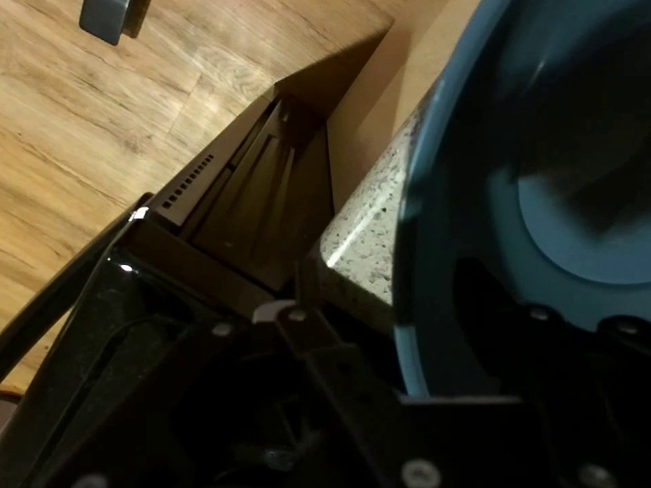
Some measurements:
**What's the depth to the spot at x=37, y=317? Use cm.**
Looks like 32.3 centimeters.

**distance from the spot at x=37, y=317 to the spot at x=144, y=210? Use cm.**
I get 12.6 centimeters.

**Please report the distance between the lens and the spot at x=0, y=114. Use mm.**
Somewhere near 1065 millimeters.

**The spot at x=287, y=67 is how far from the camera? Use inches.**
The camera is 40.9 inches from the spot at x=287, y=67.

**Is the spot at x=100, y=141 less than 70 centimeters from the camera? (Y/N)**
N

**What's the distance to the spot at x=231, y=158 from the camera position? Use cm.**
About 43.4 centimeters.

